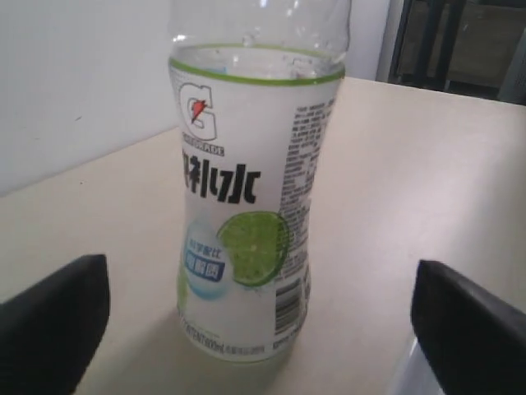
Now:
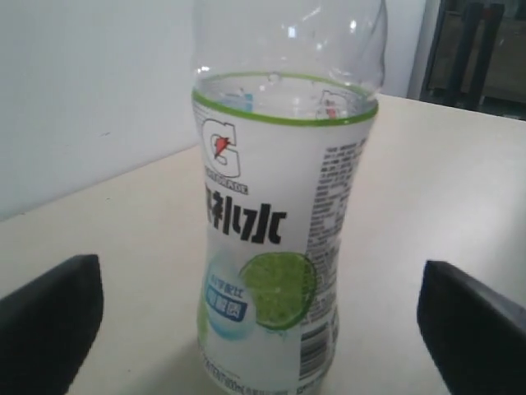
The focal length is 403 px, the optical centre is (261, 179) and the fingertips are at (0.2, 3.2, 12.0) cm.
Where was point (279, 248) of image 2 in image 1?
[254, 208]
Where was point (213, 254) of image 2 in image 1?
[191, 220]
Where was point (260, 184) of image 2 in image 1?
[235, 145]
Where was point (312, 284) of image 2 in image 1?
[285, 241]
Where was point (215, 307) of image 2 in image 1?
[194, 270]
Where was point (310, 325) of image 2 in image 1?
[283, 281]
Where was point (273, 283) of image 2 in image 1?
[249, 242]
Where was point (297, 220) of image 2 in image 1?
[270, 179]
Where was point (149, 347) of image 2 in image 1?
[131, 319]
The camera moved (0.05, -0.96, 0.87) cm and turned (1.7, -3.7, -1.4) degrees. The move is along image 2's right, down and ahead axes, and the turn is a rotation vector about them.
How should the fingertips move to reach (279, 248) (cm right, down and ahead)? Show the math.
Match in image 1: (254, 208)
Lens distortion: small
Corrected for the turn = (254, 208) rotated by (-1.7, 3.7, 1.4) degrees = (279, 220)
Shift in y = 220 − 248 = -28 px
Pixels from centre = 220 − 179 = 41 px
Depth = (focal length × move down − pixels from centre × move ahead) / shift = (403 × (-0.96) − 41 × 0.87) / (-28) = (-386.88 − 35.67) / (-28) = -422.55 / (-28) = 15.1 cm
Right of the camera = (x − centre x) × depth / focal length = (279 − 261) × 15.1 / 403 = 0.7 cm
Down from the camera = (y − centre y) × depth / focal length = (248 − 179) × 15.1 / 403 = 2.6 cm
Offset = (right, down, depth) − fingertips = (0.7, 2.6, 15.1) − (0.2, 3.2, 12.0) = (0.5, -0.6, 3.1) cm
Between the fingers? no
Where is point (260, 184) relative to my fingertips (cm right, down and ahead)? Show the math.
Match in image 1: (235, 145)
Lens distortion: small
Corrected for the turn = (235, 145) rotated by (-1.7, 3.7, 1.4) degrees = (262, 157)
Shift in y = 157 − 184 = -27 px
Pixels from centre = 157 − 179 = -22 px
Depth = (focal length × move down − pixels from centre × move ahead) / shift = (403 × (-0.96) − (-22) × 0.87) / (-27) = (-386.88 − (-19.14)) / (-27) = -367.74 / (-27) = 13.6 cm
Right of the camera = (x − centre x) × depth / focal length = (260 − 261) × 13.6 / 403 = 0.0 cm
Down from the camera = (y − centre y) × depth / focal length = (184 − 179) × 13.6 / 403 = 0.2 cm
Offset = (right, down, depth) − fingertips = (0.0, 0.2, 13.6) − (0.2, 3.2, 12.0) = (-0.2, -3.0, 1.6) cm
Between the fingers? no
